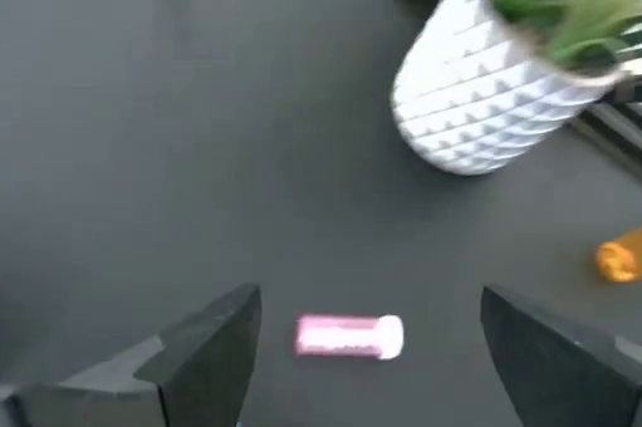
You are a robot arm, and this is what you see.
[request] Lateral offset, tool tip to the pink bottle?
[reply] It comes to 14 mm left.
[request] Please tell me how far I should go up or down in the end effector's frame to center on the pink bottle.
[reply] 96 mm down relative to the gripper axis.
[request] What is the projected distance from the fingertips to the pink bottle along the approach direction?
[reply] Estimated 124 mm.
